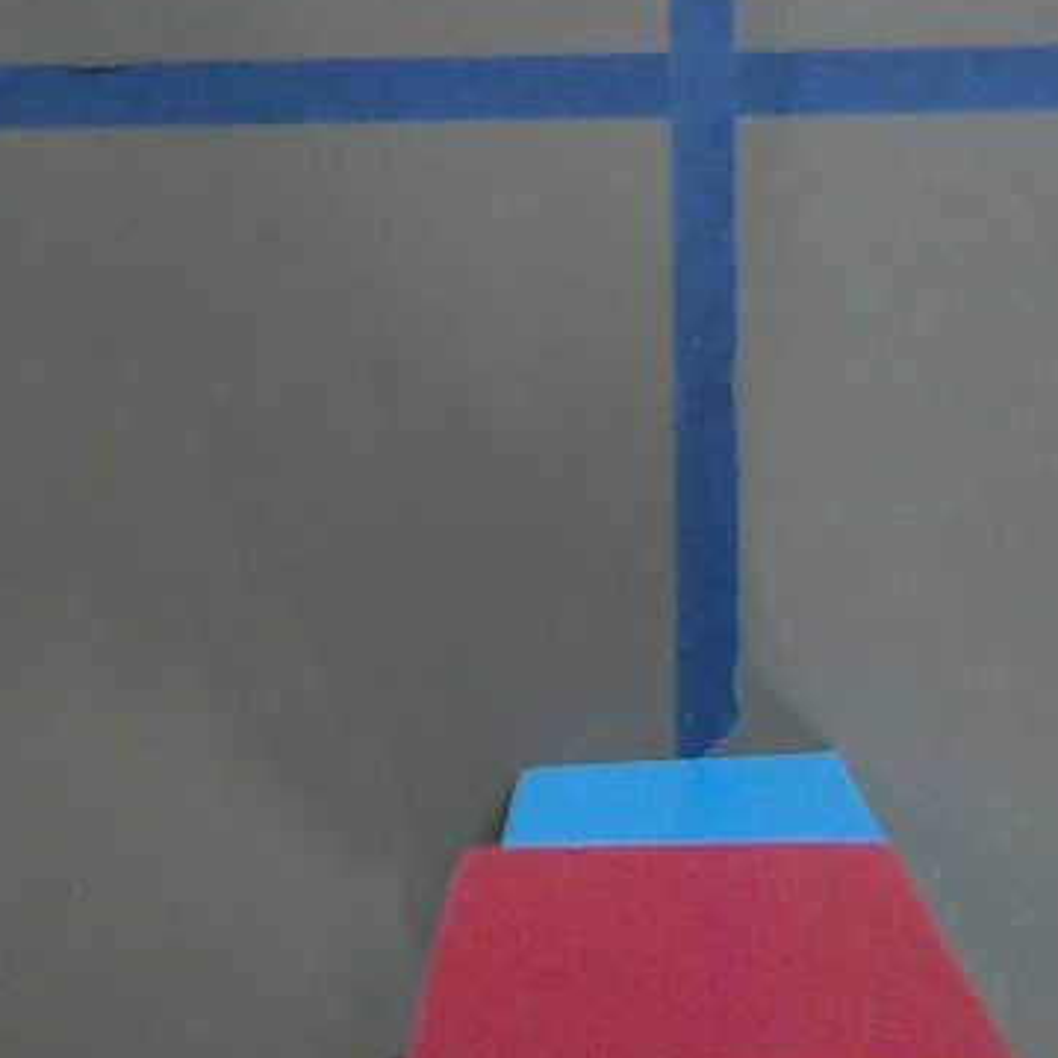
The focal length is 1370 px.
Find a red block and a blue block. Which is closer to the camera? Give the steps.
Red block: at (711, 968), depth ≈ 13.5 cm
Blue block: at (688, 797), depth ≈ 19.7 cm
Depths: 13.5 < 19.7
Closer to the camera: red block
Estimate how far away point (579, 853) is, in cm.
15.9
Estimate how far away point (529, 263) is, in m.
0.21
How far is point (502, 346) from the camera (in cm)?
21.4
